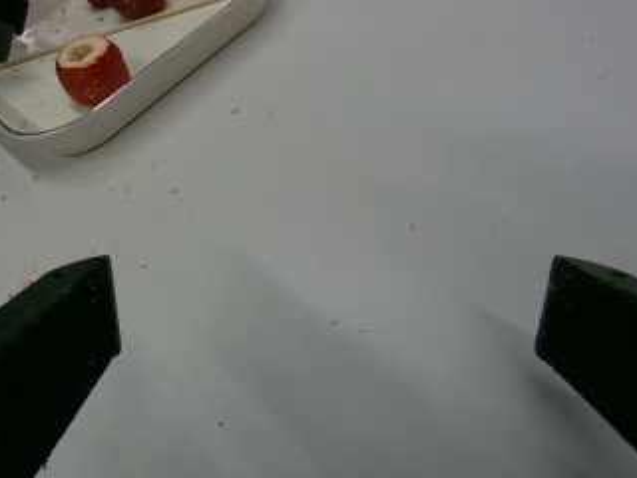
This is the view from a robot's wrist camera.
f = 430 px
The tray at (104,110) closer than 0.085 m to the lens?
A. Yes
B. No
B.
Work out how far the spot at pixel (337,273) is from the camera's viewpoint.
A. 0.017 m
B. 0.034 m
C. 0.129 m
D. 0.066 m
C.
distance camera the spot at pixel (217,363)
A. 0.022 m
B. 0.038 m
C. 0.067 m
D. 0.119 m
D.
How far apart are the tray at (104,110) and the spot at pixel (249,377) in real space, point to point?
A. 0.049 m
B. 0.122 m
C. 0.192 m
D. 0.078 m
B.
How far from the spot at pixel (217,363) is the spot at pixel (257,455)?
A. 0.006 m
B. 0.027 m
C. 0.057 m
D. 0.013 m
B.
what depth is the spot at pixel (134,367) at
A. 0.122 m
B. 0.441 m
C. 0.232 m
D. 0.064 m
A.
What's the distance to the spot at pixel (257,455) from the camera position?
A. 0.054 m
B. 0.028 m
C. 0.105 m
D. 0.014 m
C.
